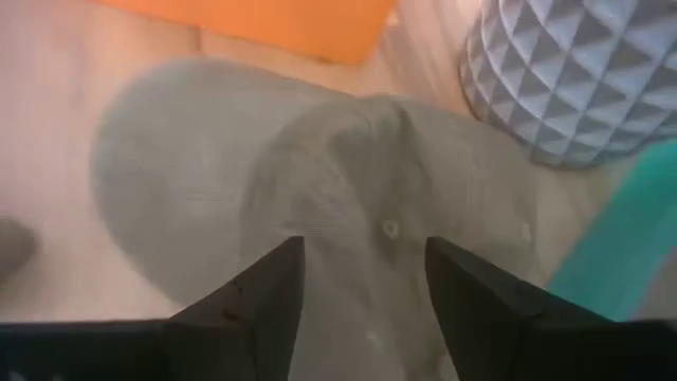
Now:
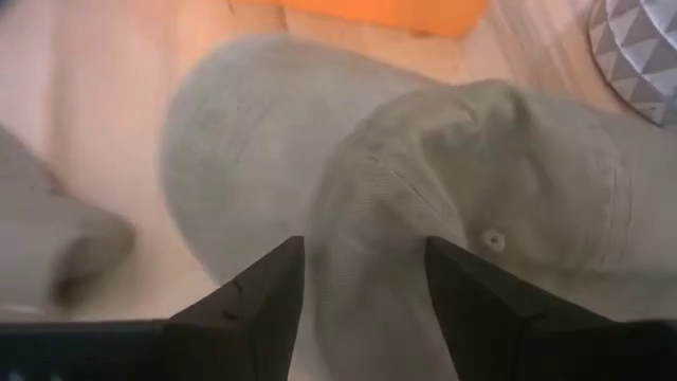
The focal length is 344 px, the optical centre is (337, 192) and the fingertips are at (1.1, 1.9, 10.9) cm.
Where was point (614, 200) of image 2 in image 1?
[470, 192]
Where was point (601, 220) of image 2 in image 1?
[464, 209]
